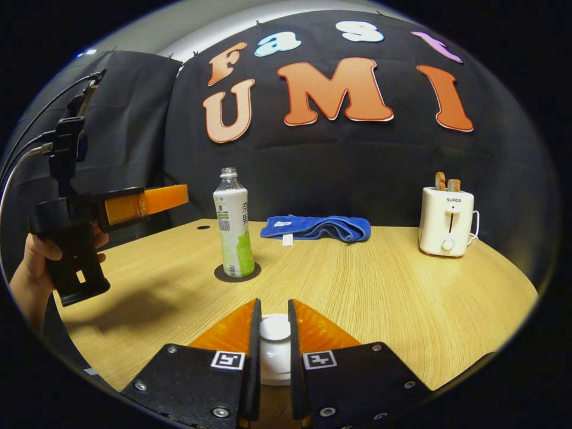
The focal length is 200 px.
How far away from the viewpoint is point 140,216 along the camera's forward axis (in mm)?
194

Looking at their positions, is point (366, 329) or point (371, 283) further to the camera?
point (371, 283)

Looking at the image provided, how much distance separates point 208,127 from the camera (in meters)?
0.672

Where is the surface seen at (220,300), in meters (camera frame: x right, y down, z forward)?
(-0.098, 0.147, 0.249)

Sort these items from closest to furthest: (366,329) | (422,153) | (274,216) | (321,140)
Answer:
(366,329) < (422,153) < (321,140) < (274,216)

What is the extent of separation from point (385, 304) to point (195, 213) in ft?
2.778

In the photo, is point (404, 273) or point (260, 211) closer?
point (404, 273)

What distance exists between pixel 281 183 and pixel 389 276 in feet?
1.506

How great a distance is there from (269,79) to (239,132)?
0.258m

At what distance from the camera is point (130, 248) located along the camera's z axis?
47.0cm

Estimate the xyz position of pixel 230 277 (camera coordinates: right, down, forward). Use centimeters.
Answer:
(-10.1, 13.1, 32.0)

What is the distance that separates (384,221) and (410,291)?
1.125ft

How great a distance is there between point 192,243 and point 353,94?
2.271 feet

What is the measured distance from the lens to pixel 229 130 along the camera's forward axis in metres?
0.632

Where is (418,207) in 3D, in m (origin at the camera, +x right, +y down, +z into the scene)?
(0.392, -0.027, 0.462)

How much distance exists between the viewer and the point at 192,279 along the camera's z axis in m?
0.306

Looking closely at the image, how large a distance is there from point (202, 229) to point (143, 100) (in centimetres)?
95.0

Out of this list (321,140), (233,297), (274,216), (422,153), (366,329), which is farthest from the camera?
(274,216)

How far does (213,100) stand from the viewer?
0.634m

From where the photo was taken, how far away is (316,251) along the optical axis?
41.3 centimetres

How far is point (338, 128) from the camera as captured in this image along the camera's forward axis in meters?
0.486

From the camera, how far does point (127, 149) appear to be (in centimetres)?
64.0
